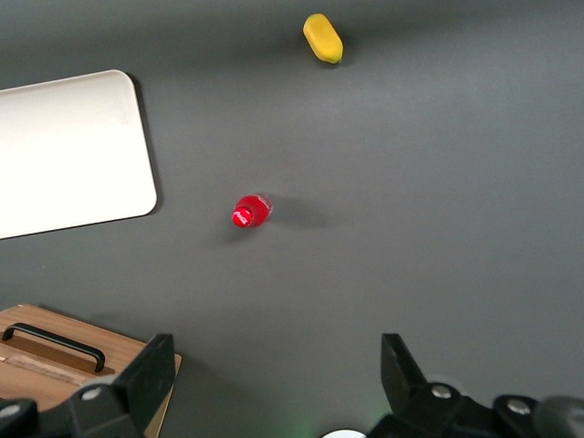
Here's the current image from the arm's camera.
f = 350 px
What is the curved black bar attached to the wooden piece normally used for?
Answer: Gripping to pull or lift
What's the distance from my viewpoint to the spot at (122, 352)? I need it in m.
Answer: 0.650 m
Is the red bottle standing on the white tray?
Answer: No
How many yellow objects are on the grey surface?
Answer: One
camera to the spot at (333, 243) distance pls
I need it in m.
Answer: 0.669 m
